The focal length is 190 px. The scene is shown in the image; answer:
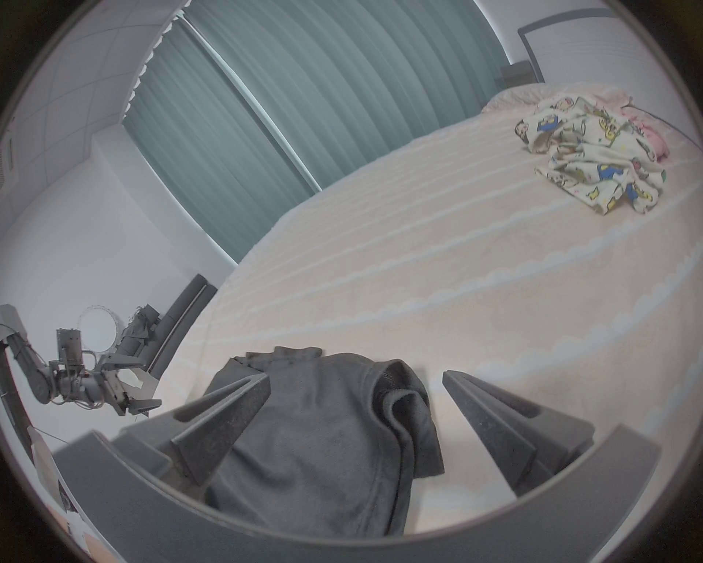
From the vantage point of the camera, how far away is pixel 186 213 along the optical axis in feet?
5.81

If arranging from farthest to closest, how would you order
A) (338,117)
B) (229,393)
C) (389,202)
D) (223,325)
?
(338,117)
(223,325)
(389,202)
(229,393)

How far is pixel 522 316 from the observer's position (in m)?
0.11

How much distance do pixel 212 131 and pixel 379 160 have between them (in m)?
1.58

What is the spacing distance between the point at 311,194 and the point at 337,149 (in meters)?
0.45

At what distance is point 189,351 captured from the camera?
496 millimetres

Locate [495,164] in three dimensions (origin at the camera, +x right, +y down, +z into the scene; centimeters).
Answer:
(28.3, -23.0, 27.7)

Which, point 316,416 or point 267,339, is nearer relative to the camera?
point 316,416

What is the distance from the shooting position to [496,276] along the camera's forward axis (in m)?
0.15

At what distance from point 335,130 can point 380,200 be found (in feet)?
3.89

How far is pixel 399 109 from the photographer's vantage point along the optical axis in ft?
3.30

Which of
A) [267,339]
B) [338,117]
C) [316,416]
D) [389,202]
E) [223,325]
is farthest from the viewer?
[338,117]

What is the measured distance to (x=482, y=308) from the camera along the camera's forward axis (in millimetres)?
137

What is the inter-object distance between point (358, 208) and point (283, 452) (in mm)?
503

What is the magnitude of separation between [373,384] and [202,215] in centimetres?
257.1

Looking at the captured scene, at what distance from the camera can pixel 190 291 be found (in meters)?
1.73

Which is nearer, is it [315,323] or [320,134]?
[315,323]

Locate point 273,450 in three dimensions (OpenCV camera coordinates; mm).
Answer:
(-69, 150, 127)

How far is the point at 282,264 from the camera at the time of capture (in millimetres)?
507

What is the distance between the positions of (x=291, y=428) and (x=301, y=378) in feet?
0.15

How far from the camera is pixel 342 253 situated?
1.135ft

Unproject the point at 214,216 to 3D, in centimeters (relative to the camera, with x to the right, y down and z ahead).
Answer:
(-154.3, -74.6, 180.1)

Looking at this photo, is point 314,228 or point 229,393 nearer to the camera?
point 229,393
